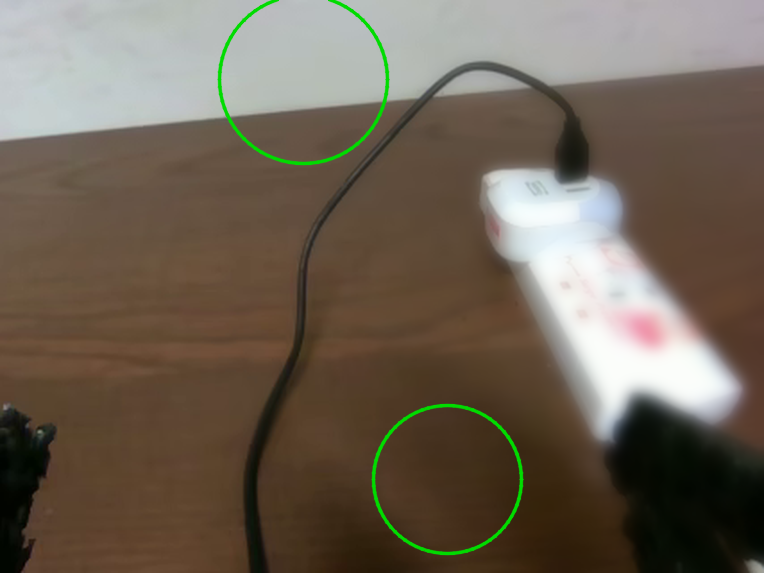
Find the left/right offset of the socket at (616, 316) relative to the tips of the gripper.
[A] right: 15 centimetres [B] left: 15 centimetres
A
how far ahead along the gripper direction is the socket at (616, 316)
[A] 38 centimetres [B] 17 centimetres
B
